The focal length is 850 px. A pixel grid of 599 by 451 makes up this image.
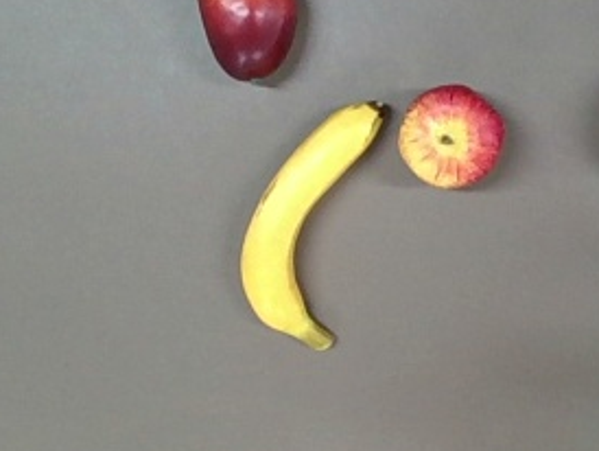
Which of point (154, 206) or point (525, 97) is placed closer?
point (525, 97)

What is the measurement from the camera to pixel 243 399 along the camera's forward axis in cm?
68.7

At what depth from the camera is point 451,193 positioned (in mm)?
632

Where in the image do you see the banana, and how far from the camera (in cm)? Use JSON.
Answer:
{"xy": [298, 222], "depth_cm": 62.6}

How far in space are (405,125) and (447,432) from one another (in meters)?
0.25

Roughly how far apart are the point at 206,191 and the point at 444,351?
0.729 feet

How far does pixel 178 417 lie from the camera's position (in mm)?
700

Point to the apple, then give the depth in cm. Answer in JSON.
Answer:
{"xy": [451, 136], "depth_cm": 56.2}

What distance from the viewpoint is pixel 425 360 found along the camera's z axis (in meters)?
0.65

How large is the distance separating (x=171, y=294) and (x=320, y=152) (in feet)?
0.57

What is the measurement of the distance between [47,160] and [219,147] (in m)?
0.14

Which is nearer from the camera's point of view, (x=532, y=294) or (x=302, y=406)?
(x=532, y=294)

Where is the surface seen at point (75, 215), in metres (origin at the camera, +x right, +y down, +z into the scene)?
(-0.174, -0.007, 0.690)

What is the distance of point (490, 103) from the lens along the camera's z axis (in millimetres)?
566

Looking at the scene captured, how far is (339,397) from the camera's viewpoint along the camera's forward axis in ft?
2.21

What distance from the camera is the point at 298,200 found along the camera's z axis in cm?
61.7

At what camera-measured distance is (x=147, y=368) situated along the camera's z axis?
2.291ft

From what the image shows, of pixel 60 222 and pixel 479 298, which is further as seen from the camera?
pixel 60 222

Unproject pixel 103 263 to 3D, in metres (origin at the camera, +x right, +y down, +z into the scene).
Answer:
(-0.153, 0.031, 0.692)
